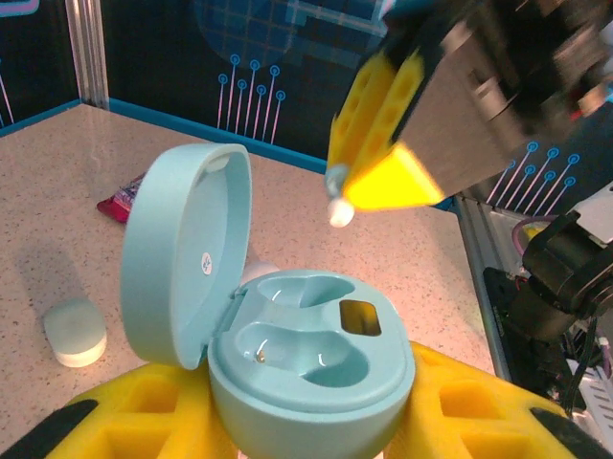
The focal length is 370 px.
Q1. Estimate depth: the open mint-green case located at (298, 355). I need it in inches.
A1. It's roughly 2.8 inches from the lens.

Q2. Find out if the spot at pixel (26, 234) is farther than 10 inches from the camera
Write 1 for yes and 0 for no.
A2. 1

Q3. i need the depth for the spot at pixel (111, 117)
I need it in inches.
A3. It's about 26.0 inches away.

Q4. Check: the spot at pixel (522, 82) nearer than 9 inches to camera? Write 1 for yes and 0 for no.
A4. 1

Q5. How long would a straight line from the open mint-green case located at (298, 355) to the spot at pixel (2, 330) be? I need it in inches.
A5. Approximately 14.1 inches.

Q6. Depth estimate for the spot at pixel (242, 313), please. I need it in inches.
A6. It's roughly 3.0 inches from the lens.

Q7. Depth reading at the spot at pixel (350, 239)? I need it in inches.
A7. The depth is 20.6 inches.

